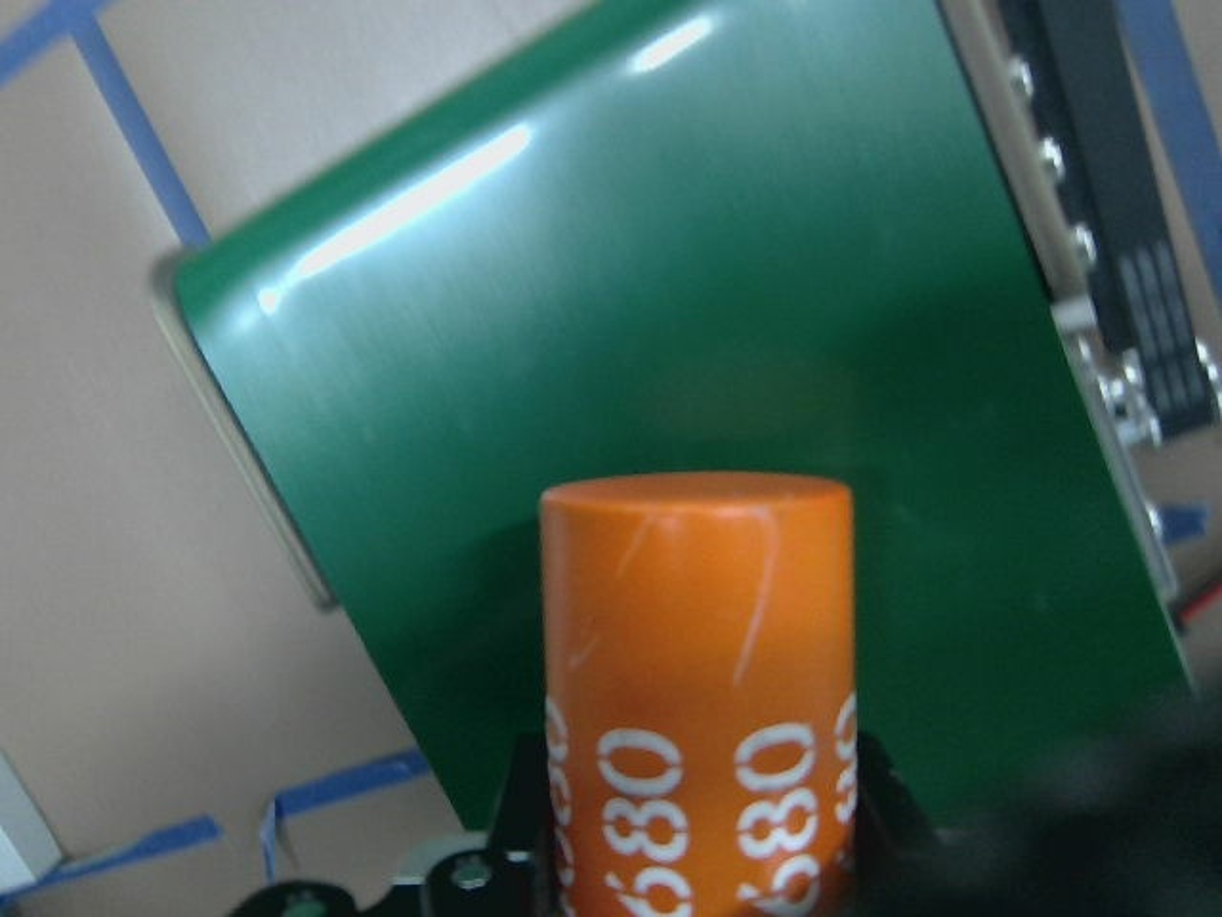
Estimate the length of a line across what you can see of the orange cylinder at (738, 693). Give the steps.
Physical span ≈ 4.2 cm
Edge pixels: (548, 696), (852, 692)
Apparent span = √((852 - 548)² + (696 - 692)²) = 304 px
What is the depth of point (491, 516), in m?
0.178
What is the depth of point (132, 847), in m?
0.335
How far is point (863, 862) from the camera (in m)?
0.121
